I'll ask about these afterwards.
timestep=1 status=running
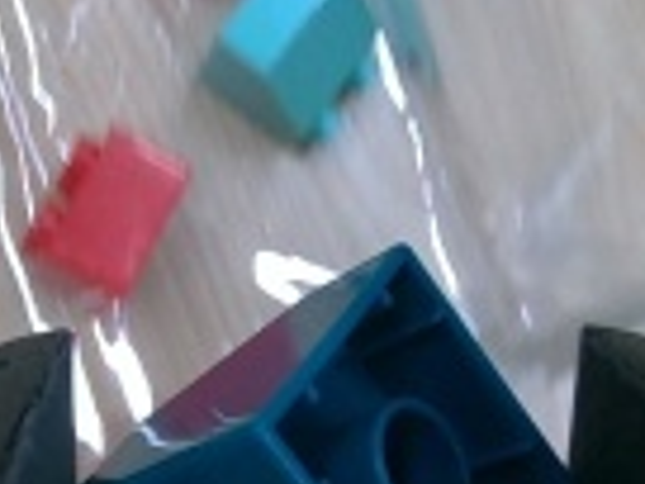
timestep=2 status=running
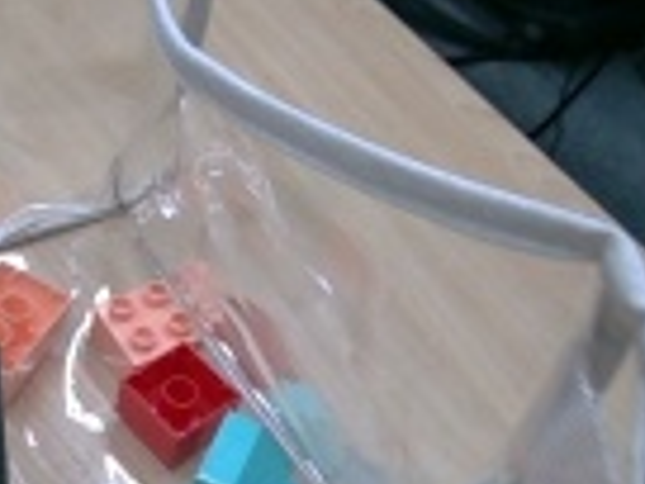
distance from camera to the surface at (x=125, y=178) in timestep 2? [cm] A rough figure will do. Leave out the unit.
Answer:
46
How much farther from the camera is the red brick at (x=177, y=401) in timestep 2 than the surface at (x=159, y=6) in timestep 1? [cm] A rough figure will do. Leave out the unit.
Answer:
12
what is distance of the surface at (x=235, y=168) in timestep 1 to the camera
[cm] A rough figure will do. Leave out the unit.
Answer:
25
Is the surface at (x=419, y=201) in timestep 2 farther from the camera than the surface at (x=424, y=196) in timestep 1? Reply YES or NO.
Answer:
NO
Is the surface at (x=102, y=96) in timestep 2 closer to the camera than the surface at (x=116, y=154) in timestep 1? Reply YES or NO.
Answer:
NO
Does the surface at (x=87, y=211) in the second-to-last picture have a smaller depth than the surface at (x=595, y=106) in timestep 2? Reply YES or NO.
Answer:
YES
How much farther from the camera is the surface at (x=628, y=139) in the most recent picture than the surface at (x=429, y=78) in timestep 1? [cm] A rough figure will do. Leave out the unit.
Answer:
151
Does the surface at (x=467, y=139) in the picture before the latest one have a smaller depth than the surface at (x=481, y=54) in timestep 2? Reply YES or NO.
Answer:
YES
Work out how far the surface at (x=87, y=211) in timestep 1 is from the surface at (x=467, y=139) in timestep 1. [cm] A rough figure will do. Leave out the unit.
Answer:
10
